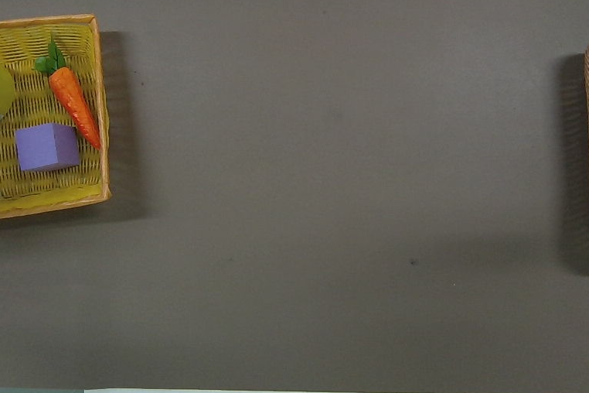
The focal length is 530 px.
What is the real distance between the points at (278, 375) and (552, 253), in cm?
47.1
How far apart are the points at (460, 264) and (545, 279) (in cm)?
13.6
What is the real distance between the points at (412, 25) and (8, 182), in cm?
69.4
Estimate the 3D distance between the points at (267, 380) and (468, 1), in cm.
68.4
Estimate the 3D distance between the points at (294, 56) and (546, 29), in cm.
42.0
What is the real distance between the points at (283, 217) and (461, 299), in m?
0.309
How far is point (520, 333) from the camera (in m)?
0.828
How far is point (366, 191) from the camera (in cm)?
84.8
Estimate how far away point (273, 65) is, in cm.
86.5
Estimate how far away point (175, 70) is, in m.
0.865
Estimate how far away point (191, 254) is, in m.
0.838
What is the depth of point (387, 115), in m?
0.853
